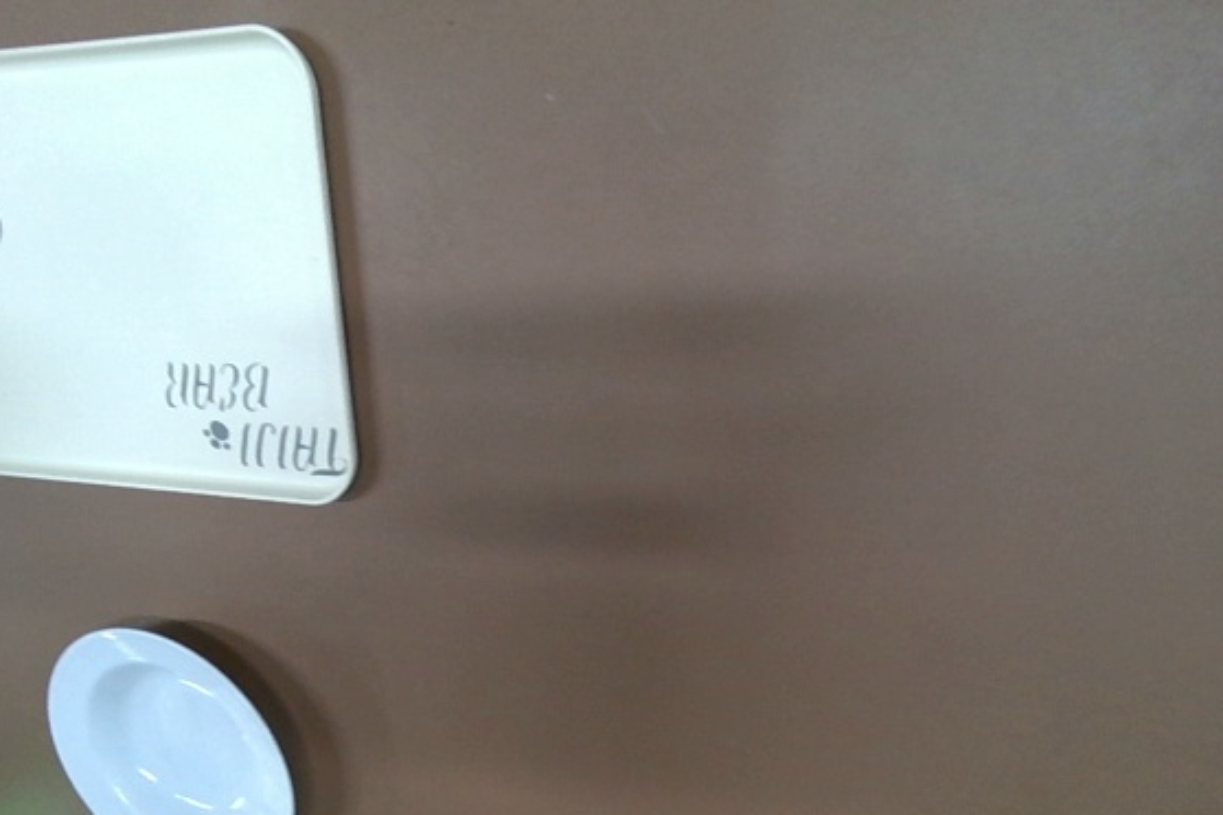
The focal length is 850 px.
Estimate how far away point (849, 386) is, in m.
0.415
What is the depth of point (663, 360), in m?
0.440
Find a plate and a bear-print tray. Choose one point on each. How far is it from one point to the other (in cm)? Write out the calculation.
Plate: pixel (169, 754), depth ~ 65.1 cm
Bear-print tray: pixel (115, 294), depth ~ 53.6 cm
Difference across the image ~ 32.5 cm
Depth difference = 65.1 - 53.6 = 11.5 cm
Straight-line distance = sqrt(difference across the image**2 + depth difference**2) = sqrt(32.5**2 + 11.5**2) = 34.5 cm
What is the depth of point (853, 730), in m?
0.475
